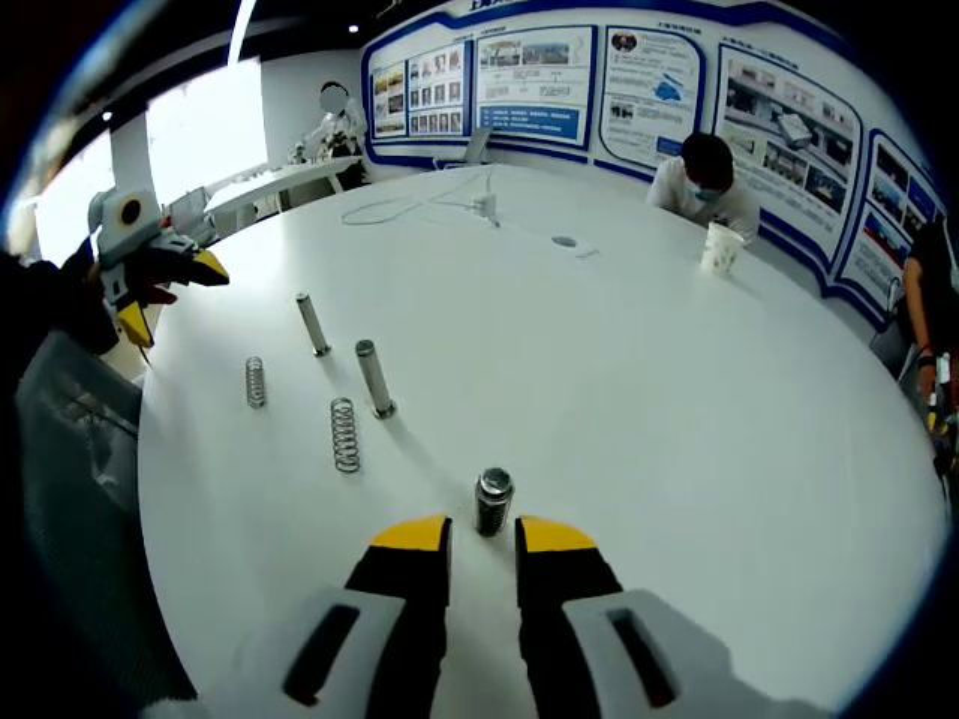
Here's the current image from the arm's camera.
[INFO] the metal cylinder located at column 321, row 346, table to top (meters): 0.054
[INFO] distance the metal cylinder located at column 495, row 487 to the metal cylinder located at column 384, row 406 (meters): 0.113
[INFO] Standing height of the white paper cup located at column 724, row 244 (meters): 0.077
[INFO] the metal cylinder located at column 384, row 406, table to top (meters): 0.058
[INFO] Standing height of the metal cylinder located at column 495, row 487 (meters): 0.060
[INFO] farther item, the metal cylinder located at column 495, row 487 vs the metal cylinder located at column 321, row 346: metal cylinder located at column 321, row 346
